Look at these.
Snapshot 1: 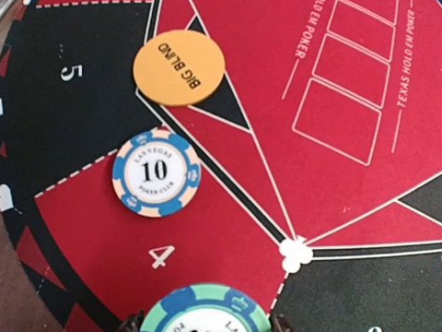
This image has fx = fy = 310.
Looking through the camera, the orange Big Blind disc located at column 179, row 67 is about 6.2 inches away.
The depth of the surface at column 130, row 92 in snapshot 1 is 6.2 inches.
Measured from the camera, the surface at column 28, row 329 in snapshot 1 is 4.8 inches away.
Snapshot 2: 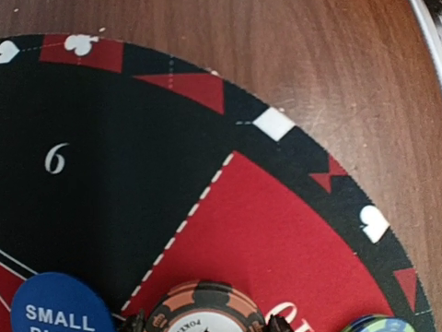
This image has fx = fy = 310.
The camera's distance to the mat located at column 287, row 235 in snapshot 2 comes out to 4.5 inches.
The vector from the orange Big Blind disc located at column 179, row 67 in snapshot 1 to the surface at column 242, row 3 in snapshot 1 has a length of 2.5 inches.
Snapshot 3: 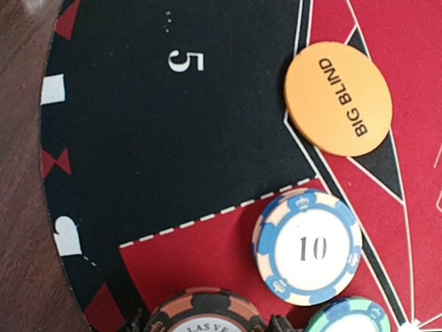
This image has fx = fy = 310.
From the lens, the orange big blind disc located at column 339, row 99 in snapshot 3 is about 4.6 inches away.
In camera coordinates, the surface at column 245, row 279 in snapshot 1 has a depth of 5.3 inches.
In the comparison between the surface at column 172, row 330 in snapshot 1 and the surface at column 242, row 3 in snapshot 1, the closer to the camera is the surface at column 172, row 330 in snapshot 1.
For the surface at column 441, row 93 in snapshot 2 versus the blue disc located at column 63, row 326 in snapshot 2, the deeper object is the surface at column 441, row 93 in snapshot 2.
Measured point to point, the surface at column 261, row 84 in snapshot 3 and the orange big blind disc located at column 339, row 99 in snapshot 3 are 1.3 inches apart.
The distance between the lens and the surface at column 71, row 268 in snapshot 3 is 4.0 inches.
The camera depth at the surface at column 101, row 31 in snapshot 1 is 6.6 inches.
